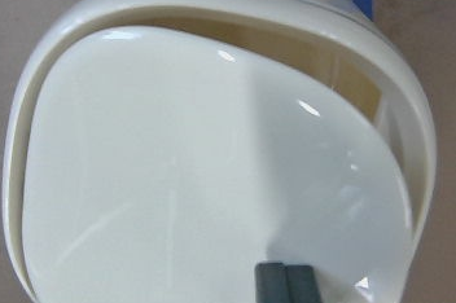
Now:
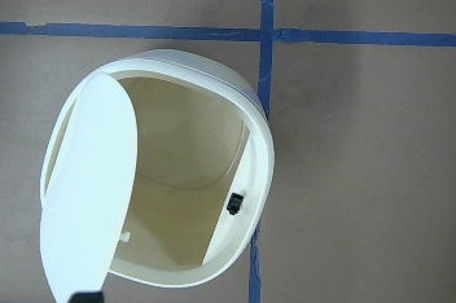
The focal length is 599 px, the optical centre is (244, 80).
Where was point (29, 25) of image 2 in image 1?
out of view
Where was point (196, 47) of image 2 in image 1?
out of view
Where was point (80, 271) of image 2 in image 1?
out of view
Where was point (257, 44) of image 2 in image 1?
out of view
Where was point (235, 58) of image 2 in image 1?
out of view
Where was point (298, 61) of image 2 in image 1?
out of view
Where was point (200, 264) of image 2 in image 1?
out of view
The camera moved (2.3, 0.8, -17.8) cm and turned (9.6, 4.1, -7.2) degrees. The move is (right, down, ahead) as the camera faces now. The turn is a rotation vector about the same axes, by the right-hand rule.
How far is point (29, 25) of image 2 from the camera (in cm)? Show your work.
Same point in image 1: out of view, so can't triangulate
Depth ≈ 47.1 cm
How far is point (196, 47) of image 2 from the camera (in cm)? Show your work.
Same point in image 1: out of view, so can't triangulate
Depth ≈ 47.3 cm
